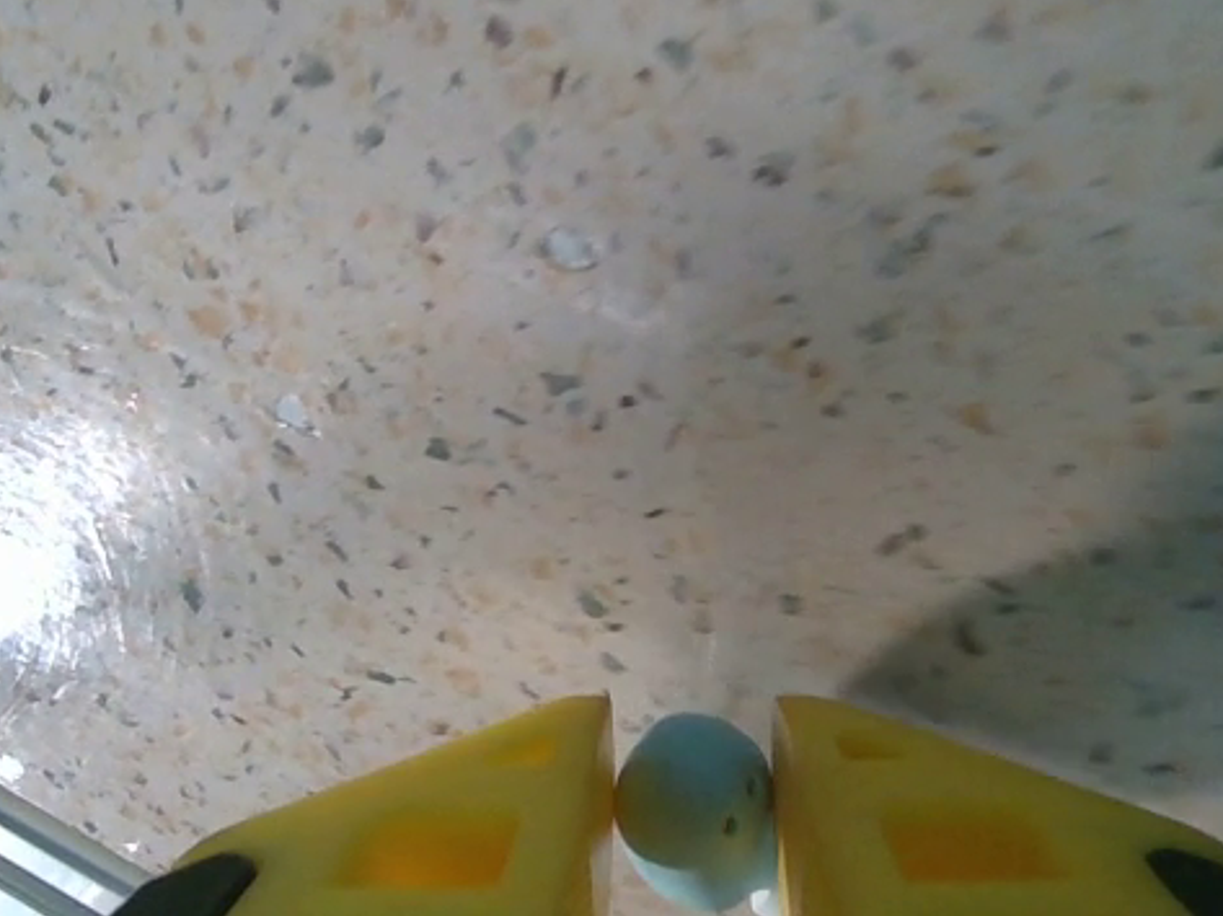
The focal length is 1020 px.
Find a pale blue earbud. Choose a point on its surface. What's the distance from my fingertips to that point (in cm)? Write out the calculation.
Where the fingertips would meet: at (693, 749), depth ≈ 9.3 cm
Pale blue earbud: at (689, 813), depth ≈ 9.1 cm
Ahead = object depth - fingertip depth = 9.1 - 9.3 = -0.2 cm
Right of the fingertips ≈ 0.0 cm
Down from the fingertips ≈ 0.5 cm
Straight-line distance = sqrt(ahead^2 + right^2 + down^2) = sqrt((-0.2)^2 + 0.0^2 + 0.5^2) = 0.5 cm
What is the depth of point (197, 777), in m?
0.146
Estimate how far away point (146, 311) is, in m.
0.115
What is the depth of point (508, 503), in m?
0.107
